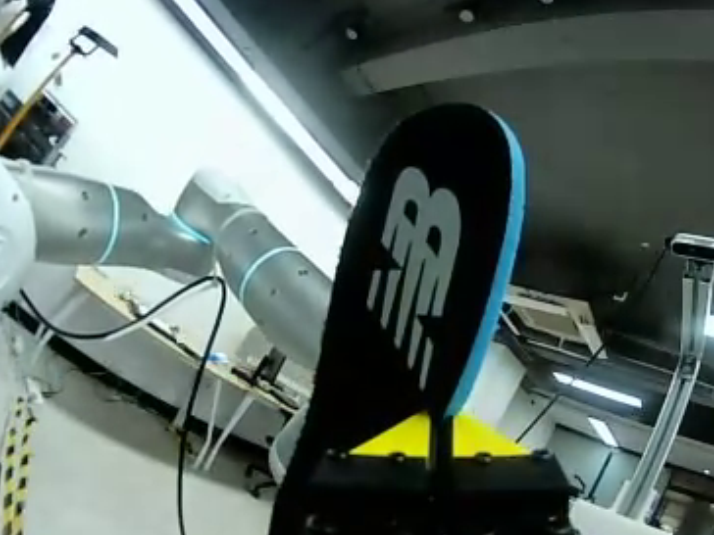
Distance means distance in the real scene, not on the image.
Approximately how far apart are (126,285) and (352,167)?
201.3 cm

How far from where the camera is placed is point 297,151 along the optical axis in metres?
3.377

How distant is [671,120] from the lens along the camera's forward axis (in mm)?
1785

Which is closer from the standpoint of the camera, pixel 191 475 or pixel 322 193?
pixel 191 475

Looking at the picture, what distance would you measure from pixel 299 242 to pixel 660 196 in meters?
2.890

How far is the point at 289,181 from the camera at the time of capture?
11.105ft

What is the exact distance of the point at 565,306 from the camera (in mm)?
3276

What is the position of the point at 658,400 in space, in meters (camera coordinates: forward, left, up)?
(3.815, -3.537, -1.658)

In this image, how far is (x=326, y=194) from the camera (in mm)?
3613

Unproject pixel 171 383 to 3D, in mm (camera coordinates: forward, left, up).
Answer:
(3085, 1564, -929)

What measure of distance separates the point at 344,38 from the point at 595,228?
104.00 inches

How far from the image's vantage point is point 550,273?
160.72 inches

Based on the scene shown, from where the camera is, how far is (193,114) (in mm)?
2806

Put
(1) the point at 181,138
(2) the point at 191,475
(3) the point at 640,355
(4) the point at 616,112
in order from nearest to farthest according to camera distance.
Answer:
(4) the point at 616,112, (2) the point at 191,475, (1) the point at 181,138, (3) the point at 640,355

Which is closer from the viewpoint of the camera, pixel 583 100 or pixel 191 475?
pixel 583 100

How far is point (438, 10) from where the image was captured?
2.245m

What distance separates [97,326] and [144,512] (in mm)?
1503

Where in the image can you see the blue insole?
(418,263)
